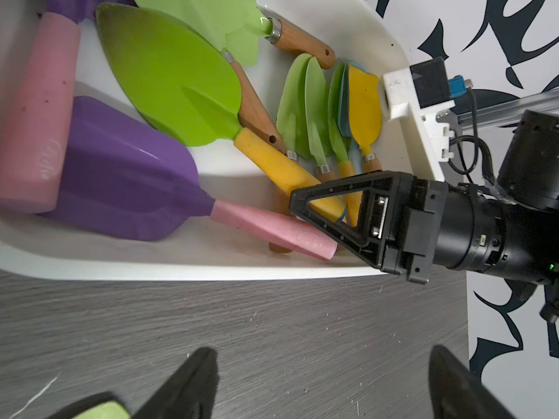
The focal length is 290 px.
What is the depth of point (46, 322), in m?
0.165
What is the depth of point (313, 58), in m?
0.289
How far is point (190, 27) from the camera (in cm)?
20.4
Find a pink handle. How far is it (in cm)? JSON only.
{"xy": [23, 180], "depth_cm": 13.2}
